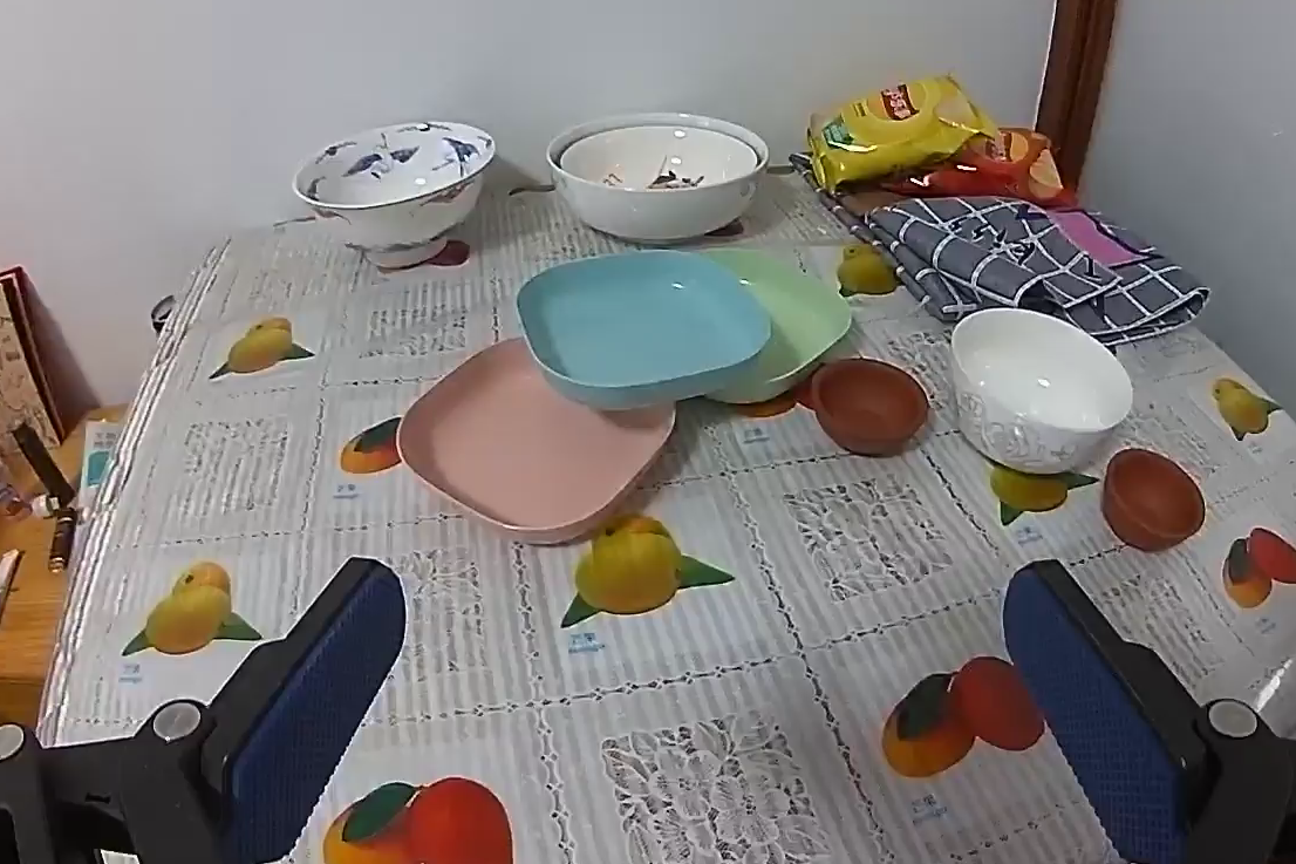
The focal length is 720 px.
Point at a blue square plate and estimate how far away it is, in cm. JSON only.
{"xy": [649, 325], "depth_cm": 45.4}
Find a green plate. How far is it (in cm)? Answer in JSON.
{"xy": [806, 310], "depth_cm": 52.2}
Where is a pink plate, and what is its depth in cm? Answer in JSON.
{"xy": [539, 463], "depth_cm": 40.2}
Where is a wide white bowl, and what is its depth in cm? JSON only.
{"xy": [376, 167], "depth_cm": 61.5}
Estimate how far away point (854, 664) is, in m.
0.311
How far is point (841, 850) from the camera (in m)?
0.239
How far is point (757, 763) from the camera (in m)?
0.271
